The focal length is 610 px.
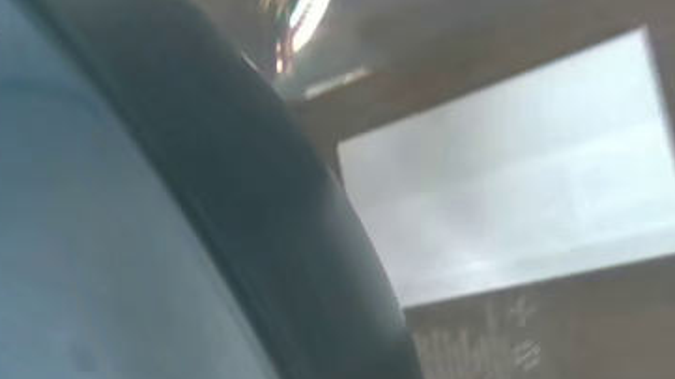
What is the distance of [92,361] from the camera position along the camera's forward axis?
13.8cm

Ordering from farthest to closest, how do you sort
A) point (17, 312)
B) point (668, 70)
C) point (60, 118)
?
point (668, 70) > point (17, 312) > point (60, 118)

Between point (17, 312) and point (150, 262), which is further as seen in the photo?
point (17, 312)

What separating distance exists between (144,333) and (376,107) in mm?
148

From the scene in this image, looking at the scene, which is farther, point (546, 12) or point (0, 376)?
point (546, 12)

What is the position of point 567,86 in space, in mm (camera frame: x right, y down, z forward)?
(79, -35, 201)

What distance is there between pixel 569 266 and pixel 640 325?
2.9cm

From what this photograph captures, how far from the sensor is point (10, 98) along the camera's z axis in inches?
4.69

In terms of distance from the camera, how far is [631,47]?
0.189 metres

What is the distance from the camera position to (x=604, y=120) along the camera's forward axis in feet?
0.632

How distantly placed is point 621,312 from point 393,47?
133 millimetres

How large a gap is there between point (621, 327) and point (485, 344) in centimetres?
4.9

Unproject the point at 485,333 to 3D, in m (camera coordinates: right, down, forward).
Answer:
(0.053, 0.052, 0.211)

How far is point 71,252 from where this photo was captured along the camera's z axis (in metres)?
0.129

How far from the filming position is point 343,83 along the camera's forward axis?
262 millimetres

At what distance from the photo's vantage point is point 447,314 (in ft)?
0.724

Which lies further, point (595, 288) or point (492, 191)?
point (492, 191)

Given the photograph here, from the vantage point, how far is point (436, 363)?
0.726ft

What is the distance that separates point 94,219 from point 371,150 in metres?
0.144

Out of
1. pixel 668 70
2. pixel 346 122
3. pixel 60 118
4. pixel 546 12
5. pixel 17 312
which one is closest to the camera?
pixel 60 118

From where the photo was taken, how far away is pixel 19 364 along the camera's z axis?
0.491 ft

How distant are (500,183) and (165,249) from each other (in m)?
0.134

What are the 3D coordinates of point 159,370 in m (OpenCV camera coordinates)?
(-0.036, 0.038, 0.129)
